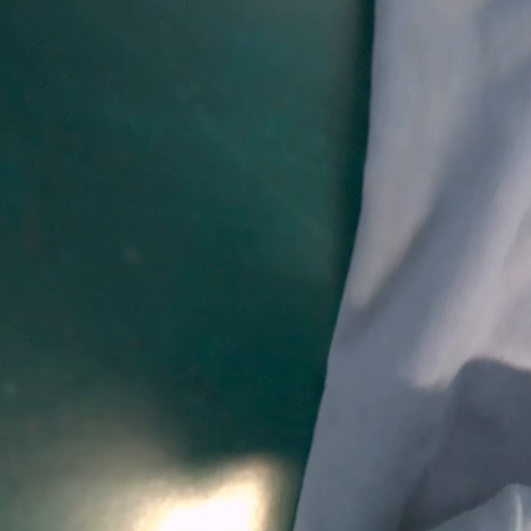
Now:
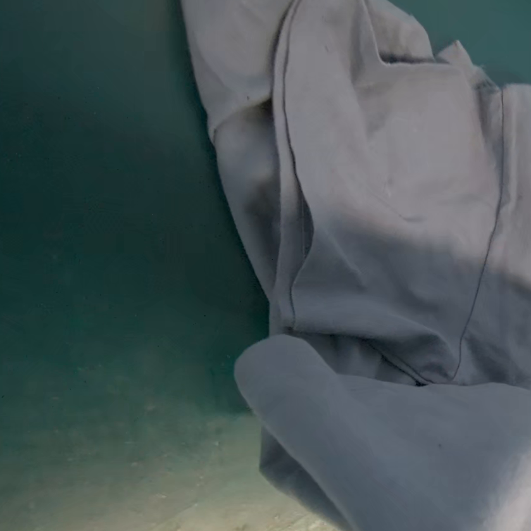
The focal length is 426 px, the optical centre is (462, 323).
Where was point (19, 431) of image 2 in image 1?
out of view
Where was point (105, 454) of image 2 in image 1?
out of view
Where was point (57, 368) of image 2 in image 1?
out of view
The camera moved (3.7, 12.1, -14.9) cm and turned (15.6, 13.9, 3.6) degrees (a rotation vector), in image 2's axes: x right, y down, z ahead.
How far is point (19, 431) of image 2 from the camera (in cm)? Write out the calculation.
In image 1: out of view, so can't triangulate
Depth ~ 17.2 cm
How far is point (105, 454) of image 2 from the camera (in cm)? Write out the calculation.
In image 1: out of view, so can't triangulate
Depth ~ 18.9 cm
